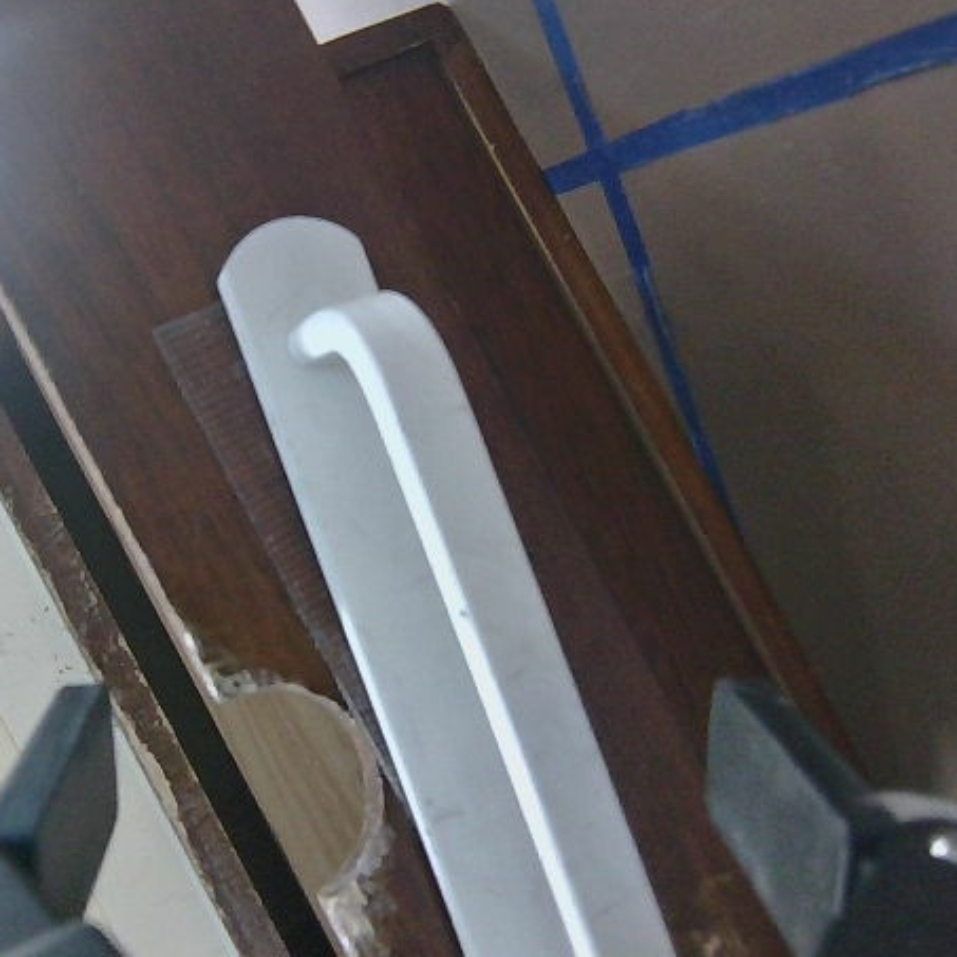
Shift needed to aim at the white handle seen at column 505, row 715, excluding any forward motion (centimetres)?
To face the white handle seen at column 505, row 715 head-on, the hand should translate 1.4 centimeters to the right and 0.1 centimeters down.
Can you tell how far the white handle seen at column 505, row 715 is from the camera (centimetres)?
Along the camera's viewing axis, the white handle seen at column 505, row 715 is 15.1 centimeters out.
